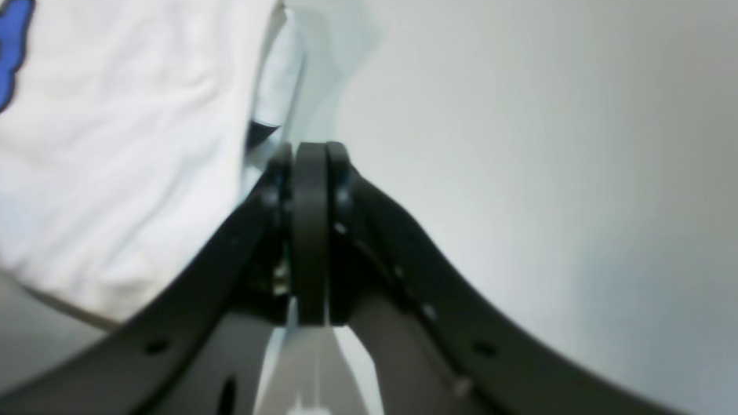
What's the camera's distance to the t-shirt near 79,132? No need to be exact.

Around 0.19 m

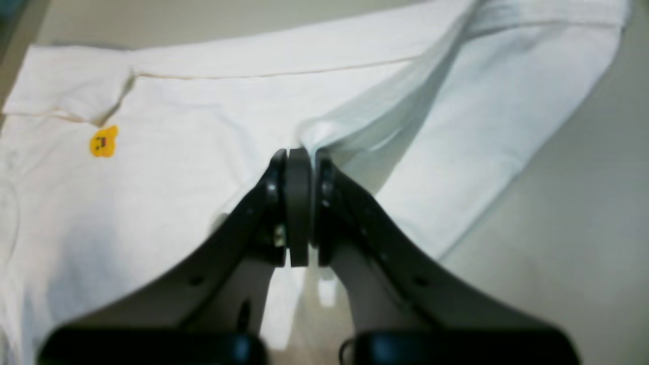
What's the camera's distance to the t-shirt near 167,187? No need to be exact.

Around 0.24 m

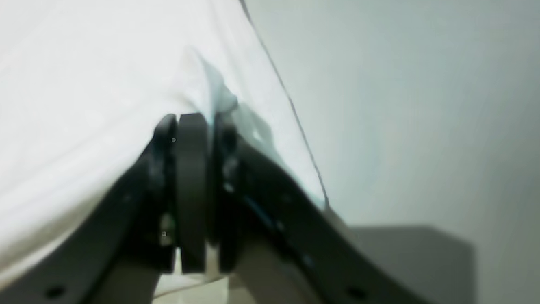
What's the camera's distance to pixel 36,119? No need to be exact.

Around 0.18 m

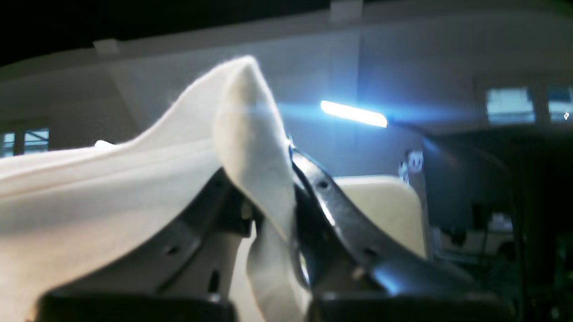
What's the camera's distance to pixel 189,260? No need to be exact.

Around 0.06 m

